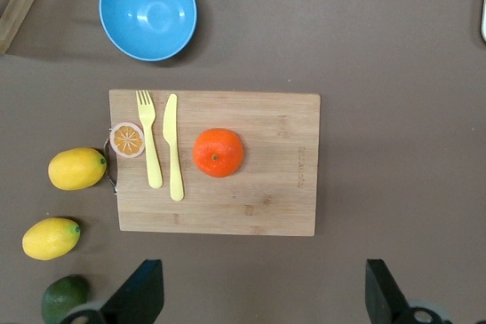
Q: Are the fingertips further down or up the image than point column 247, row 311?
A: up
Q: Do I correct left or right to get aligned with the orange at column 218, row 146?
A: left
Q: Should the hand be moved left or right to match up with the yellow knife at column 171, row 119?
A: left
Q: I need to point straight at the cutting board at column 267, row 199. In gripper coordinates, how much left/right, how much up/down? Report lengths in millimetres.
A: left: 22, then down: 76
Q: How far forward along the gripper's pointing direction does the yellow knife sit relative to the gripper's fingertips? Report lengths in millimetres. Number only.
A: 385
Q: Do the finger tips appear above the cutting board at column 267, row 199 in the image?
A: no
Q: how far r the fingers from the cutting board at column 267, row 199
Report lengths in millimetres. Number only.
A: 408
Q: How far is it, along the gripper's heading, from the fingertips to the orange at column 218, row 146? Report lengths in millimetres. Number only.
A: 336
